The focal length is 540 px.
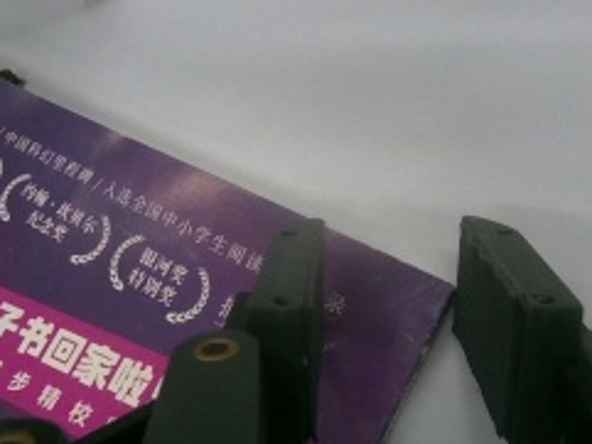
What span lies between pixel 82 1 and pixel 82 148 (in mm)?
73

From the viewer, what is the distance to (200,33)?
0.537ft

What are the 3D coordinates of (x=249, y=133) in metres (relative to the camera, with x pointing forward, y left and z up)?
(0.145, 0.012, 0.024)

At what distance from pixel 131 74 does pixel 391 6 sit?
8.1cm

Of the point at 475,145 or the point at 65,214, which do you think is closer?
the point at 475,145

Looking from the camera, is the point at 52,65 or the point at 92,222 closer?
the point at 92,222

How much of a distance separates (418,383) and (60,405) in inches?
2.90

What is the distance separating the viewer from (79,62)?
0.585 feet

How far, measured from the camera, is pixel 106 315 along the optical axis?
0.128 meters

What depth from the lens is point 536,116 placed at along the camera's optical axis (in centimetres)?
11.8

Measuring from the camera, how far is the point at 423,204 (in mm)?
120

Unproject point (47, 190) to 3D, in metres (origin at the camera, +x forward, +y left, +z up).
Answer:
(0.146, 0.065, 0.008)

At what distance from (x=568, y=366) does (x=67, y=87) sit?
16.6 cm

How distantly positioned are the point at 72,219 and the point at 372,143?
7.8cm

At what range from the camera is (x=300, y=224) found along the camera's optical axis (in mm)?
98

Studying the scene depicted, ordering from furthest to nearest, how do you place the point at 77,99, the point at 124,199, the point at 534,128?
1. the point at 77,99
2. the point at 124,199
3. the point at 534,128

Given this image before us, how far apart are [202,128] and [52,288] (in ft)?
0.183

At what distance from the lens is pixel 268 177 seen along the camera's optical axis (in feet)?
0.453

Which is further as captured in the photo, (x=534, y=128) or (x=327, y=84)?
(x=327, y=84)

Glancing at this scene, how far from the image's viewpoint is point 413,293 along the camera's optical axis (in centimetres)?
9.4

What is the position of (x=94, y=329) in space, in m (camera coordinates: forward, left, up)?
(0.128, 0.046, -0.025)

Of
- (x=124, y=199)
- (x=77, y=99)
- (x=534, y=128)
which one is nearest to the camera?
(x=534, y=128)

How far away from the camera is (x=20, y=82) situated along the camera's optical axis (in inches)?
7.27
